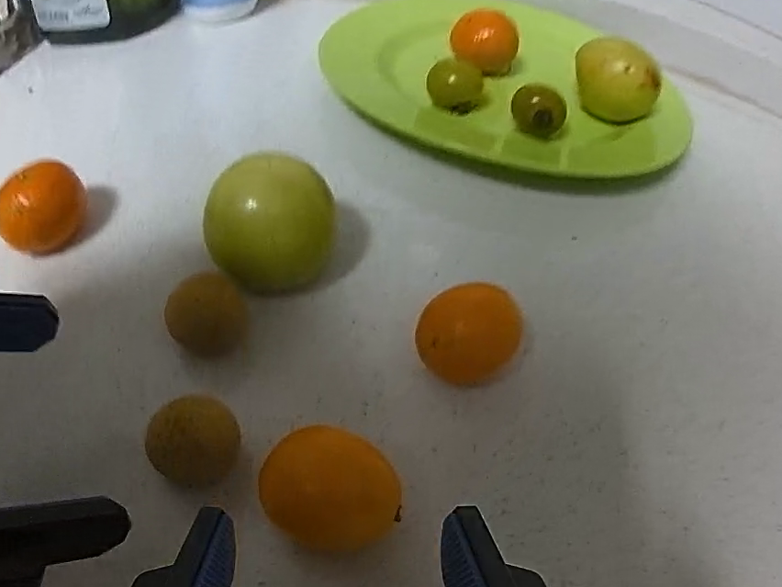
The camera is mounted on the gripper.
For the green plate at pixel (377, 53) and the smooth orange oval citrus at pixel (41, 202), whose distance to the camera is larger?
The green plate, by depth.
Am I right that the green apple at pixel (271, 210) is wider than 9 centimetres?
no
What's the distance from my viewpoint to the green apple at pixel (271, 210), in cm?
Roughly 17.8 centimetres.
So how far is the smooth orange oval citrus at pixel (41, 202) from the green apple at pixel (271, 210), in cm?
Looks like 10.3 centimetres.
